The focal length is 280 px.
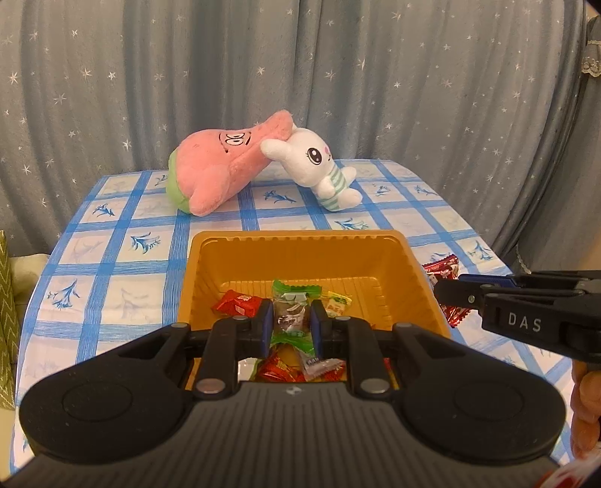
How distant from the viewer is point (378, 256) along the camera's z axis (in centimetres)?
36.6

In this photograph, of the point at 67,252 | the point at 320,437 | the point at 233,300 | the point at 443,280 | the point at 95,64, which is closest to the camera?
the point at 320,437

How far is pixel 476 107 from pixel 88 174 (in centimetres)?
124.2

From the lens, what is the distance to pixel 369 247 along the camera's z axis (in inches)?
14.08

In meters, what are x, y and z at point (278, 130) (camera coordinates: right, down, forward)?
(-0.024, -0.170, 0.424)

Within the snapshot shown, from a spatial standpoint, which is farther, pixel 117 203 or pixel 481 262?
pixel 117 203

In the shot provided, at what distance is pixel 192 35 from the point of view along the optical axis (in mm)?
472

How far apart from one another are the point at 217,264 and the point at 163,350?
0.883 feet

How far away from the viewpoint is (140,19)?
15.62 inches

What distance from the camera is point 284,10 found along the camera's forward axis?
425 millimetres

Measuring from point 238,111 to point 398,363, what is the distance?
2.115 ft

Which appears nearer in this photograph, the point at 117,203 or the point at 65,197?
the point at 117,203

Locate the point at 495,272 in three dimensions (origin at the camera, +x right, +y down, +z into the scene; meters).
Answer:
(0.365, 0.063, 0.408)

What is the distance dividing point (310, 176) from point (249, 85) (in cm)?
27.6

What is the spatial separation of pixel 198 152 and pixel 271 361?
1.074 feet

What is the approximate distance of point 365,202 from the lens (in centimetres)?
54.0

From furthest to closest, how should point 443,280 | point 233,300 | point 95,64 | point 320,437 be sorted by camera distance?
point 95,64, point 233,300, point 443,280, point 320,437

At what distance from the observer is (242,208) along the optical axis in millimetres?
494

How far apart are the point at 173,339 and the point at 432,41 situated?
856mm

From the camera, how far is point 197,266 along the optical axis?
0.290 metres

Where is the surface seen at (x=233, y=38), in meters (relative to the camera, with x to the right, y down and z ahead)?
(-0.140, -0.463, 0.522)

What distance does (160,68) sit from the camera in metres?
0.483

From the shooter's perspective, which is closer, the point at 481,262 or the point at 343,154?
the point at 481,262
